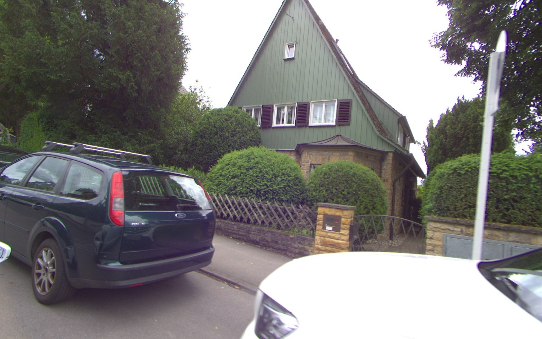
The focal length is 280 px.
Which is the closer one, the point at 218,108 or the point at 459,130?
the point at 218,108

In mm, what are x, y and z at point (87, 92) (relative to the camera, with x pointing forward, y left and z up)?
(11250, 7479, 3276)

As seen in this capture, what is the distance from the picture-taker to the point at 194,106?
1487cm

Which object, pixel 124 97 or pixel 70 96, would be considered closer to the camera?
pixel 124 97

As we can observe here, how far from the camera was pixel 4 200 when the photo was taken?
3.35 m

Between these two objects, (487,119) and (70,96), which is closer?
(487,119)

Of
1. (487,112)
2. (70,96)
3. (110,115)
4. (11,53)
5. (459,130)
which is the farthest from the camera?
(459,130)

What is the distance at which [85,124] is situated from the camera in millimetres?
11685

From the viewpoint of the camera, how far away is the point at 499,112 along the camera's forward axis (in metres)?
2.79

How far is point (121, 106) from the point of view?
36.0ft

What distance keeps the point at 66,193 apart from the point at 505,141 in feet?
49.9

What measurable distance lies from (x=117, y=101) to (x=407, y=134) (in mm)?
15136

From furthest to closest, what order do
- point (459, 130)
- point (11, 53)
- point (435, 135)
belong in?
1. point (435, 135)
2. point (459, 130)
3. point (11, 53)

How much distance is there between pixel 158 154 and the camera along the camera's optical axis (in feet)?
39.2

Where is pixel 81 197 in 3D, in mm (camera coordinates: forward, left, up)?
(3856, 2636, -276)

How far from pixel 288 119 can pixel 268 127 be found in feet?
3.30

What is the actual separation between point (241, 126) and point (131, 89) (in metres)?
4.05

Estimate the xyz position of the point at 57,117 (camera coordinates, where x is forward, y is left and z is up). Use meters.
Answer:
(13.06, 10.06, 2.71)

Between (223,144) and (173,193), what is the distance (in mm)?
6774

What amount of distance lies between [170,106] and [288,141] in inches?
211

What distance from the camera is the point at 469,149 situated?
39.5 feet

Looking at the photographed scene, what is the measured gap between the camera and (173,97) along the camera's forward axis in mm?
11789

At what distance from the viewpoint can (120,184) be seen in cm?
278
